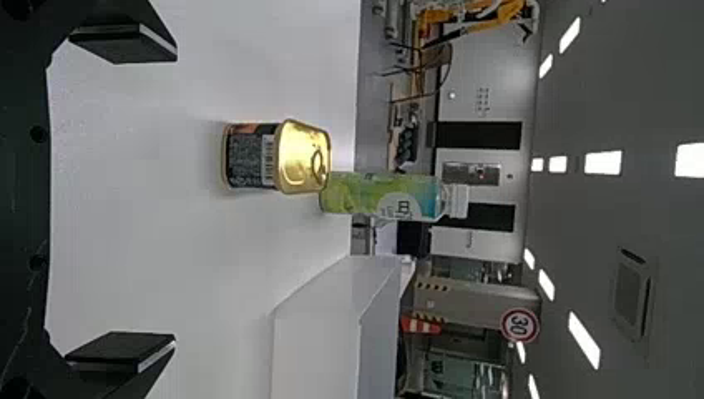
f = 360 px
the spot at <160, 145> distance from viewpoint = 21.6 cm
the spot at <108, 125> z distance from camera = 18.3 cm
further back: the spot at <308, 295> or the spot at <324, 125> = the spot at <324, 125>
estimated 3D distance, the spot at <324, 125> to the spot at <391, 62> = 469.7 cm
